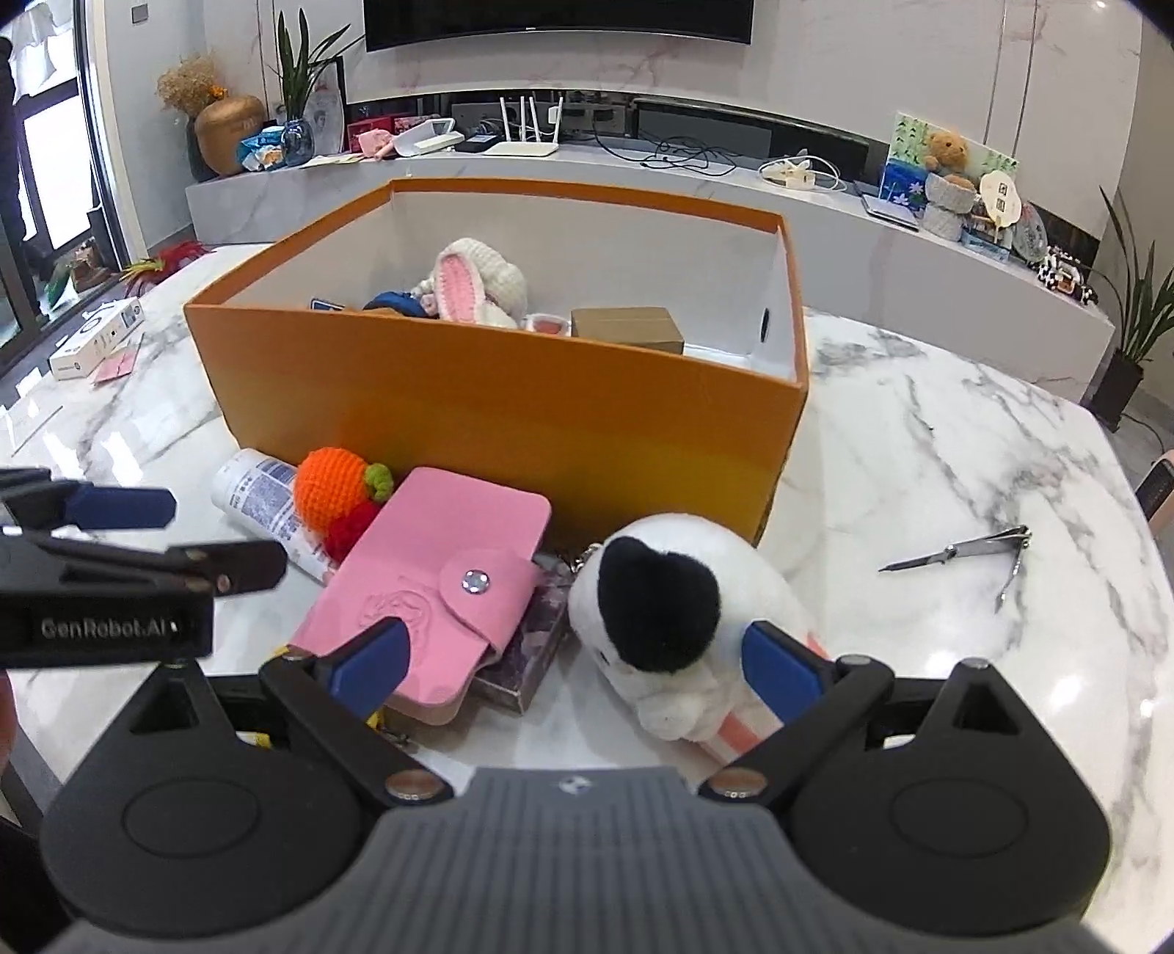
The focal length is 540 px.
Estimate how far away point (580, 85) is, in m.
1.339
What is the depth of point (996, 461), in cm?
36.0
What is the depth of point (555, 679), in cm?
22.6
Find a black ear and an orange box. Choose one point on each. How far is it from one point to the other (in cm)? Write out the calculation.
Black ear: pixel (658, 601), depth ~ 16.4 cm
Orange box: pixel (617, 432), depth ~ 21.2 cm
Gap across the image ~ 5.9 cm
Depth gap = 21.2 - 16.4 = 4.8 cm
Distance = sqrt(gap across the image**2 + depth gap**2) = sqrt(5.9**2 + 4.8**2) = 7.6 cm
